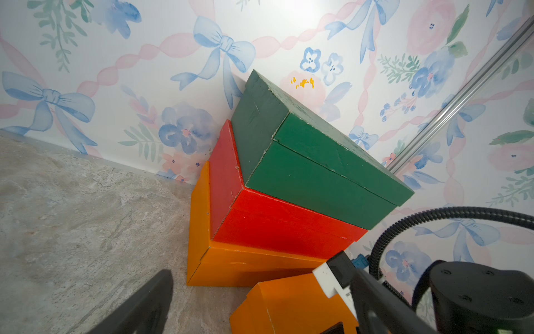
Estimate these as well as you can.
Ignoring sideways offset, the bottom orange shoebox near 221,265 is ahead of the fingertips along the tool axis by 16.9 cm.
The bottom orange shoebox near 221,265 lies to the gripper's left.
From the end effector fingertips to the red shoebox near 254,219 it is 21.2 cm.
